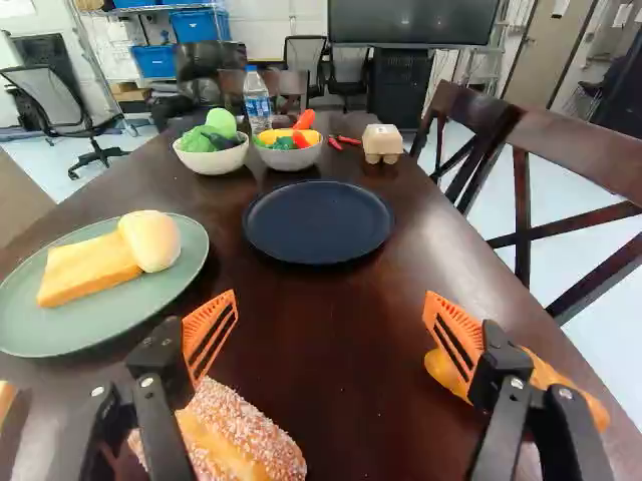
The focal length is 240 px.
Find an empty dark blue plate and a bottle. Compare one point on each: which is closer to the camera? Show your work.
Empty dark blue plate: at (319, 222), depth ≈ 41.3 cm
Bottle: at (258, 101), depth ≈ 59.7 cm
Depths: 41.3 < 59.7
Answer: empty dark blue plate
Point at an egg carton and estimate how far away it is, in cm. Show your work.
Position in the image: (383, 142)
Opposite edges: (362, 144), (403, 144)
Apparent size = 403 - 362 = 41 px
Real size ≈ 10.1 cm
Distance from the camera = focal length × real size / apparent size = 240 × 10.1 / 41 = 59.1 cm
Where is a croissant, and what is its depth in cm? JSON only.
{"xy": [550, 376], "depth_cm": 19.2}
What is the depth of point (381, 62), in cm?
253.4
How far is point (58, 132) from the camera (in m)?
1.968
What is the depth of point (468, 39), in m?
2.459
